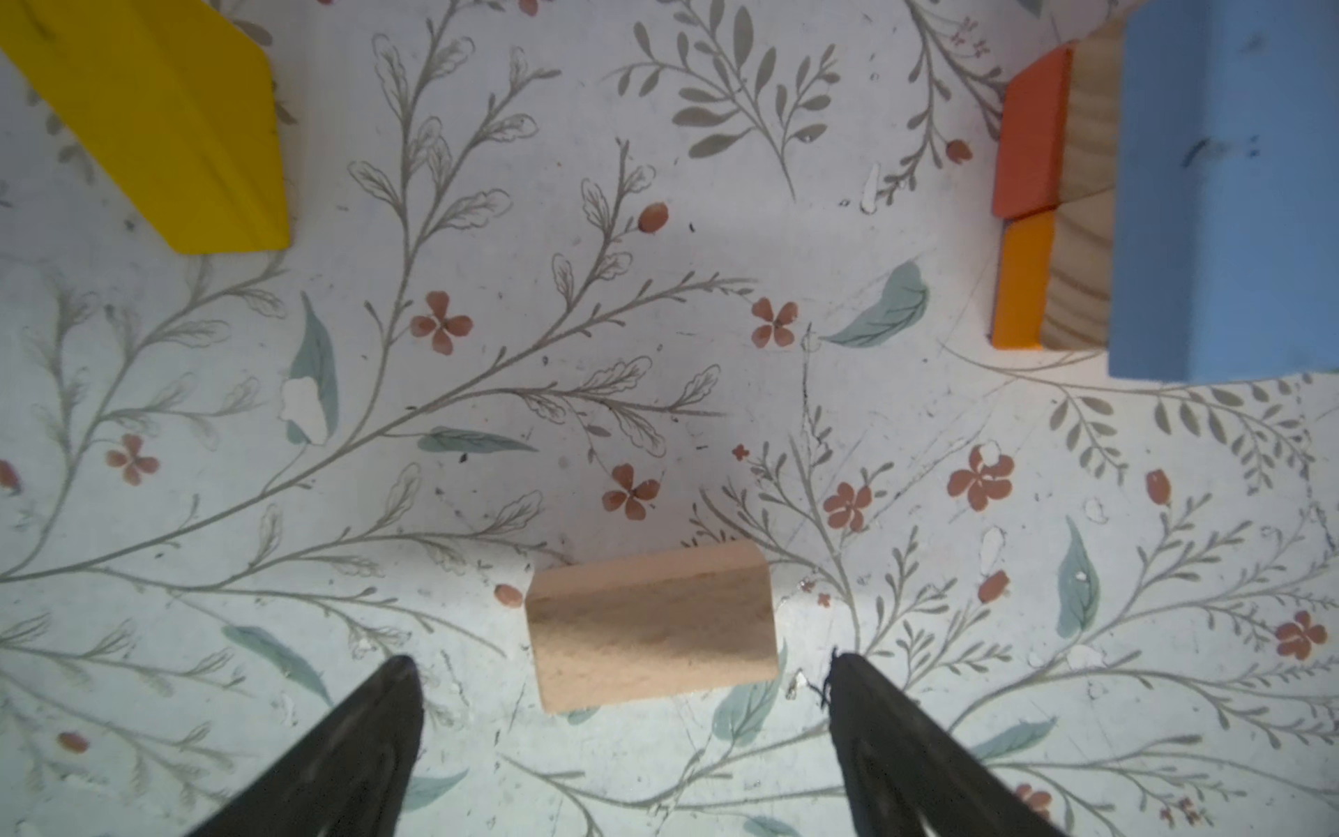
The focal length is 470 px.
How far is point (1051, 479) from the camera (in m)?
0.124
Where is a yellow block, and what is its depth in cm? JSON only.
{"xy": [152, 123], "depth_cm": 9.1}
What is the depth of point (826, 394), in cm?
12.1
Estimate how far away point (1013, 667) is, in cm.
13.1
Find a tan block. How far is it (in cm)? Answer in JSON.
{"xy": [649, 630], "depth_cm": 10.6}
